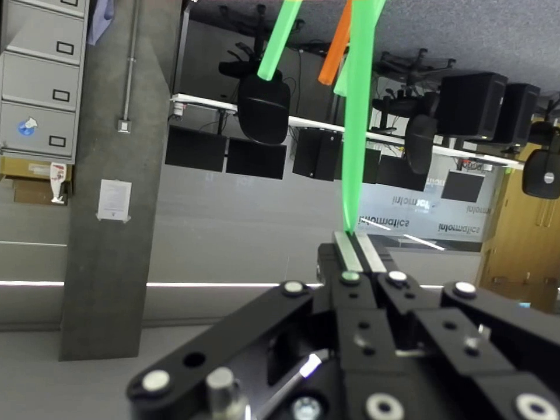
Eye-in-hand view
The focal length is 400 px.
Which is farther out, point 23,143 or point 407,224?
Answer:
Point 407,224
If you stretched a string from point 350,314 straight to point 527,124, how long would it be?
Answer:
Approximately 4.34 metres
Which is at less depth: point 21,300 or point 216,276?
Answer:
Point 21,300
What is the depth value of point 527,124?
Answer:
Approximately 3.72 metres
